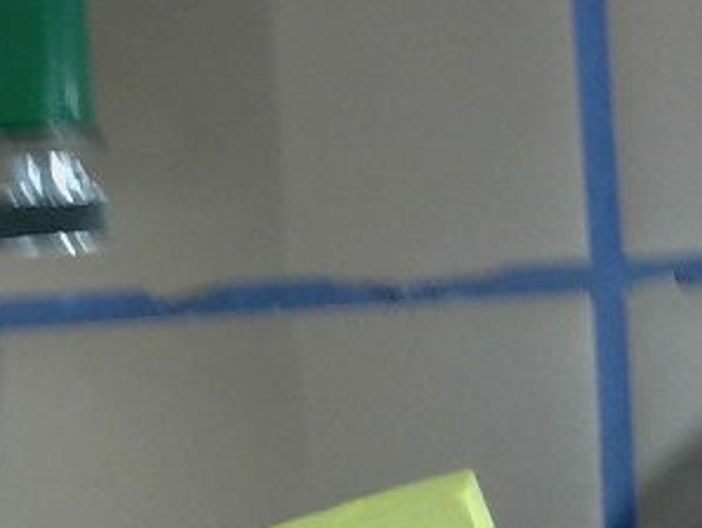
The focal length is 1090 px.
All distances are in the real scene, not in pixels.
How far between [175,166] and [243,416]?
0.077m

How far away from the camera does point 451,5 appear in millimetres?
321

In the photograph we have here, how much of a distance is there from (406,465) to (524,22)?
135 mm

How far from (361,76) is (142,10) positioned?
67mm

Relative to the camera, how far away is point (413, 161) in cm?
32.4

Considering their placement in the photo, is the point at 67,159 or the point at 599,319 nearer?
the point at 67,159

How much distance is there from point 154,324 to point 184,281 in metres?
0.016

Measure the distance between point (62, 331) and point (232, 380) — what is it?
52 millimetres

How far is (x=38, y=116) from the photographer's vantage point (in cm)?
24.0

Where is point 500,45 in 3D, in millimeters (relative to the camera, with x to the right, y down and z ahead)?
(44, -64, 324)

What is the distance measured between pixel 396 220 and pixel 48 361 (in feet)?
0.365

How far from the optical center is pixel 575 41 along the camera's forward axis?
0.326 metres

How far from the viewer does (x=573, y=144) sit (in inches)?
12.94

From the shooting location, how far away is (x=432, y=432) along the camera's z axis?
0.331m

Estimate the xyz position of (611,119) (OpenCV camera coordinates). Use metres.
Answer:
(0.076, -0.043, 0.329)

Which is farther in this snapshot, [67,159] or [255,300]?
[255,300]

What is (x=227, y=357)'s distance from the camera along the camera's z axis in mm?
322

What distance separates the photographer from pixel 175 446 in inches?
12.71

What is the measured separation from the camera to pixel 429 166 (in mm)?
324

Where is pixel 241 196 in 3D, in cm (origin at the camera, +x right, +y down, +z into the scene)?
(-3.2, -2.0, 31.8)
